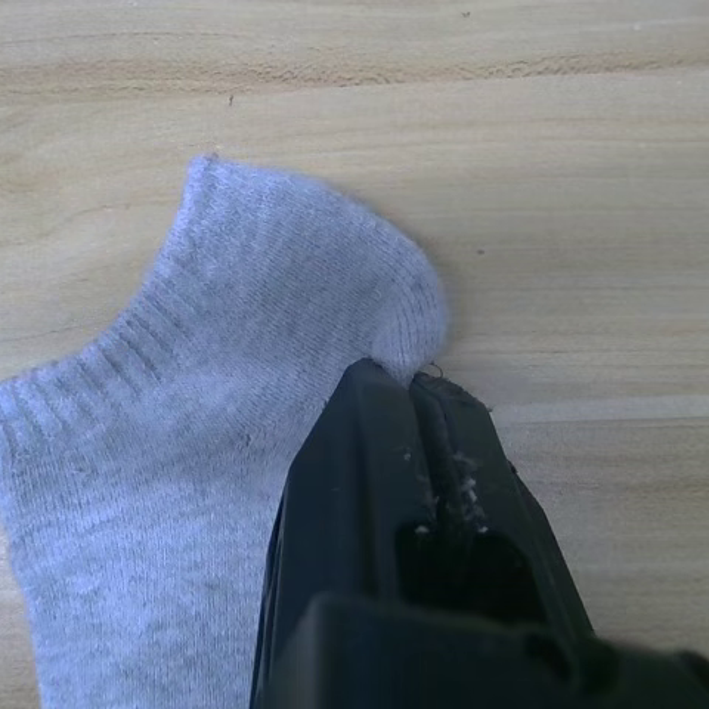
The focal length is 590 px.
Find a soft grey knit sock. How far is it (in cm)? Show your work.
Pixel: (141, 451)
Endpoints: (38, 679), (309, 179)
Apparent size = √((309 − 38)² + (679 − 179)²) = 569 px
Physical size ≈ 9.6 cm
Distance = focal length × physical size ÷ apparent size = 590 × 9.6 ÷ 569 = 10.0 cm
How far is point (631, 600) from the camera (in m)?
0.112
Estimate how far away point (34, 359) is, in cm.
11.7
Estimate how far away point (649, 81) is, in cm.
11.8
